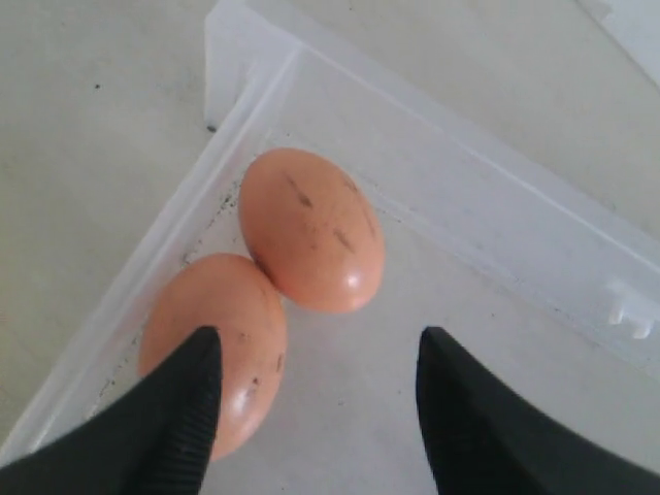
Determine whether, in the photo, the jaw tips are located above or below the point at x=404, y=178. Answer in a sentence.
The jaw tips appear below the point at x=404, y=178 in the photo.

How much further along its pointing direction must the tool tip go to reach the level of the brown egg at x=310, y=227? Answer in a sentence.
The remaining forward travel before the fingers are even with the brown egg at x=310, y=227 is 3.6 centimetres.

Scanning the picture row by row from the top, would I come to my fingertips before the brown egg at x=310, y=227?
No.

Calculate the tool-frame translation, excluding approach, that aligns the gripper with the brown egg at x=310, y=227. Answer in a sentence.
The alignment correction needed for the brown egg at x=310, y=227 in the gripper frame is 0.4 centimetres left and 2.1 centimetres up.

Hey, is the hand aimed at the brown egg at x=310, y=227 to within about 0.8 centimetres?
no

